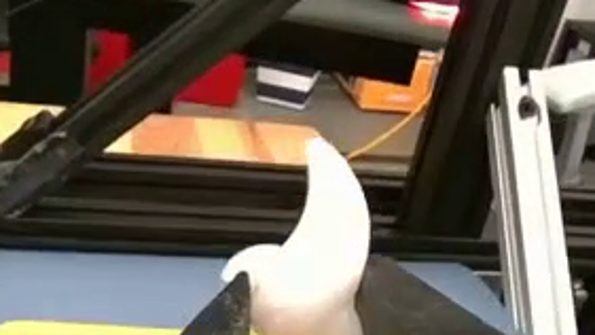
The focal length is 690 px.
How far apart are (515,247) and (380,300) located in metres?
0.230

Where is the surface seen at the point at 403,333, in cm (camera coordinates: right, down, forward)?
(1.2, 2.0, 8.4)

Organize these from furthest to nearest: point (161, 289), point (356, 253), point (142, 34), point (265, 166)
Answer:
point (142, 34) > point (265, 166) > point (161, 289) > point (356, 253)

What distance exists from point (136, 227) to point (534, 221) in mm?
175

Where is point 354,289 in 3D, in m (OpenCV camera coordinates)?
(0.008, 0.018, 0.103)

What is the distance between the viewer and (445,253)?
1.191 feet

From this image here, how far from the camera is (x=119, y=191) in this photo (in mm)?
339

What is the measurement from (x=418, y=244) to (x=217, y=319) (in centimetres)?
28.9

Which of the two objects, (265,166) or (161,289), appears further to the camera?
(265,166)

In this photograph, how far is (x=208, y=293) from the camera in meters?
0.088

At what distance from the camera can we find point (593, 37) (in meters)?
2.957

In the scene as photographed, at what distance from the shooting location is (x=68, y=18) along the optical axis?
0.599 m

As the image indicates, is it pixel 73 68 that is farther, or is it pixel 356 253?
pixel 73 68

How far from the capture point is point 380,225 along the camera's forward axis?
0.364 metres

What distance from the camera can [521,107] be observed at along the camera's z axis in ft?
1.064

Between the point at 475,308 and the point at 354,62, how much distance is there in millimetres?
326

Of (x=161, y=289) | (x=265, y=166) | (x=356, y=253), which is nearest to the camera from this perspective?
(x=356, y=253)

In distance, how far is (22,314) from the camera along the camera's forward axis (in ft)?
0.867

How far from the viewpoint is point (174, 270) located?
1.022 feet

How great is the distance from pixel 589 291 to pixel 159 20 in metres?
0.394

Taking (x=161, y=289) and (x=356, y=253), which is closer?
(x=356, y=253)

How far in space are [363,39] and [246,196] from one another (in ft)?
0.908

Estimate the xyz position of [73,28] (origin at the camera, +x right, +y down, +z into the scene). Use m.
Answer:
(-0.204, -0.126, 0.603)
